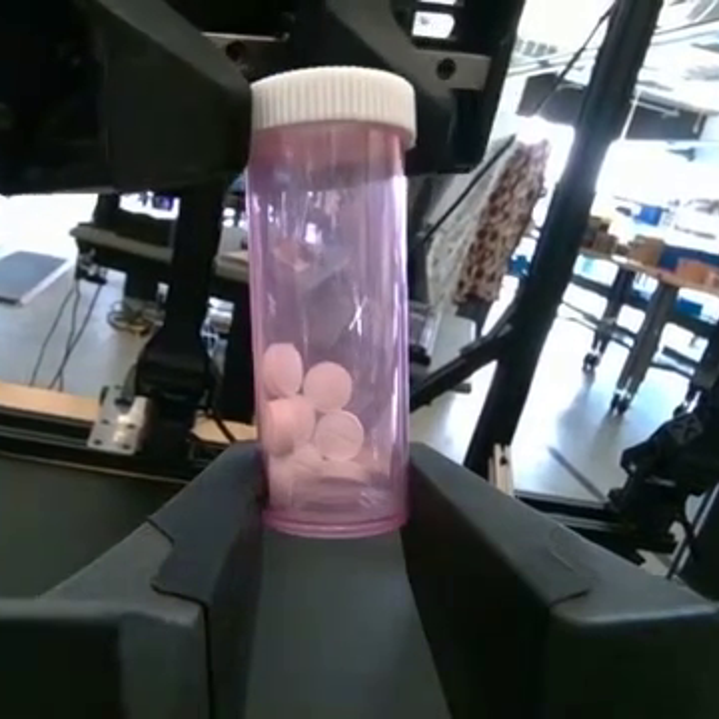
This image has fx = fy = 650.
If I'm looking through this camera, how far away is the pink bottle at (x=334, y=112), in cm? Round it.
about 9 cm
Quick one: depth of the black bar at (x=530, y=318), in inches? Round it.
about 27 in
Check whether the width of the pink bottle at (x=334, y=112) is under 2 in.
yes
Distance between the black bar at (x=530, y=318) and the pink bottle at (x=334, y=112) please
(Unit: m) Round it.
about 0.65 m
